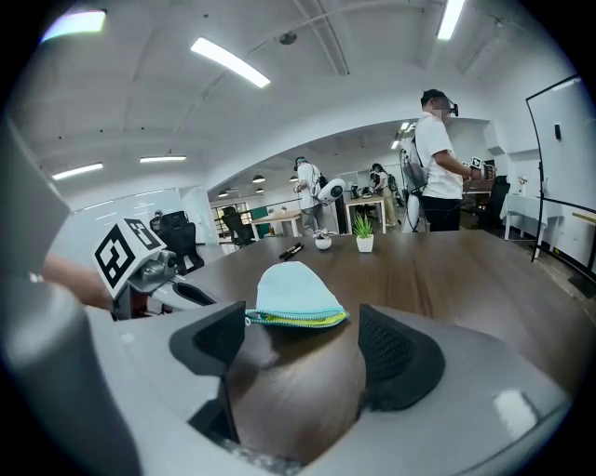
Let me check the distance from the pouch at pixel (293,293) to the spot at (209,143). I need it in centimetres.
543.4 centimetres
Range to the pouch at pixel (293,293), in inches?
10.7 inches
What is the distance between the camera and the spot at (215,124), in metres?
2.873 metres
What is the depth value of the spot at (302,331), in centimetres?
20.5 centimetres
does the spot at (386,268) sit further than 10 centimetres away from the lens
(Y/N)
Y
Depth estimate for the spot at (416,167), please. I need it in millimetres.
764 millimetres
